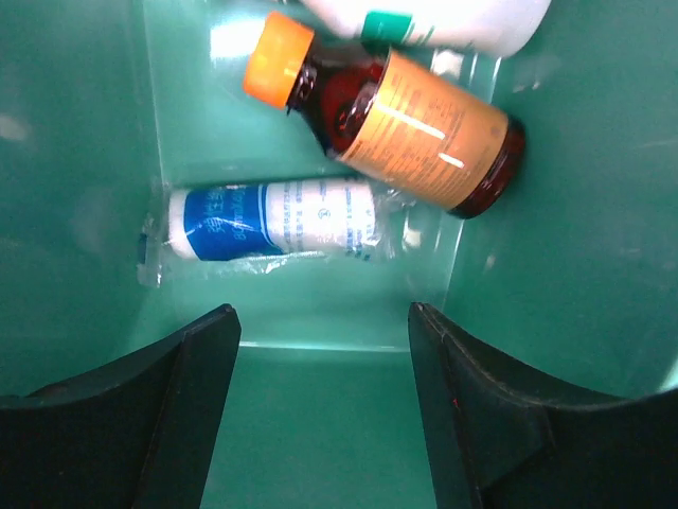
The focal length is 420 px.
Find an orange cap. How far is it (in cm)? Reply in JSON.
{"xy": [273, 66], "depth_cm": 13.4}
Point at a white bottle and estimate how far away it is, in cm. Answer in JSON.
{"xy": [495, 27], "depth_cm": 13.0}
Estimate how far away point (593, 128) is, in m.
0.114
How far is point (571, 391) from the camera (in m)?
0.069
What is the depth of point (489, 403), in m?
0.071
